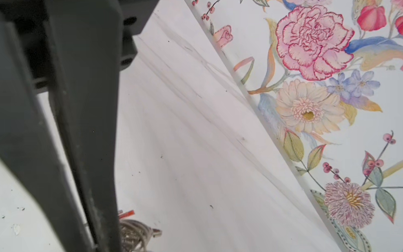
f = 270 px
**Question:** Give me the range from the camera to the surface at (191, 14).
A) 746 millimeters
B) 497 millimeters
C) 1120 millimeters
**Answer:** A

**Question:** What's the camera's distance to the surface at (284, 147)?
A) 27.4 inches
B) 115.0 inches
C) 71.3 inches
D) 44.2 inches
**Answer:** A

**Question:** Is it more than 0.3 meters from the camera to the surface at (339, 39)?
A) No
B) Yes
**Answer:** B

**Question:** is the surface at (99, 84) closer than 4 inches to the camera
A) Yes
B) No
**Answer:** A

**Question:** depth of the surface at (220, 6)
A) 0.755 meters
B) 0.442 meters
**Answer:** A

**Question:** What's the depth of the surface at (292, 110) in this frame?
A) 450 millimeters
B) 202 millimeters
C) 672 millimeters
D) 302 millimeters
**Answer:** C

